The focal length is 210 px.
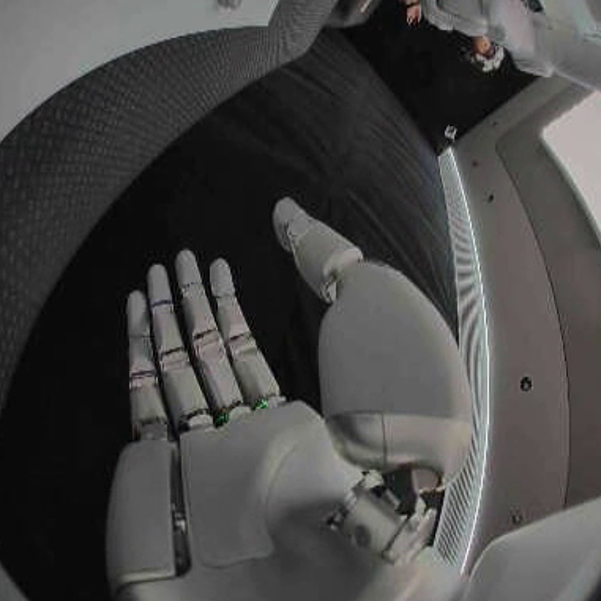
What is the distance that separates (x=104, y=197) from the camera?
6.54 inches

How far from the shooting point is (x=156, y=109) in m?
0.169

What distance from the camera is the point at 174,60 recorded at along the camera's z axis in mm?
141

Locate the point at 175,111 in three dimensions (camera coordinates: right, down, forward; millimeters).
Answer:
(-162, -198, 204)

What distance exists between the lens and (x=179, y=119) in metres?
0.223

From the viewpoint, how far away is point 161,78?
5.59 inches

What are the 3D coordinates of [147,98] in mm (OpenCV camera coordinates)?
(-158, -166, 143)

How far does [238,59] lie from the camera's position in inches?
9.93

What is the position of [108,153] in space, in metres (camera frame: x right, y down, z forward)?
(-0.192, -0.115, 0.136)

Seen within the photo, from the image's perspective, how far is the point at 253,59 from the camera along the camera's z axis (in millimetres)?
293

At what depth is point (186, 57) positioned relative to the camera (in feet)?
0.503

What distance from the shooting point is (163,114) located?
7.27 inches

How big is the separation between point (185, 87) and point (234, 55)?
110 mm
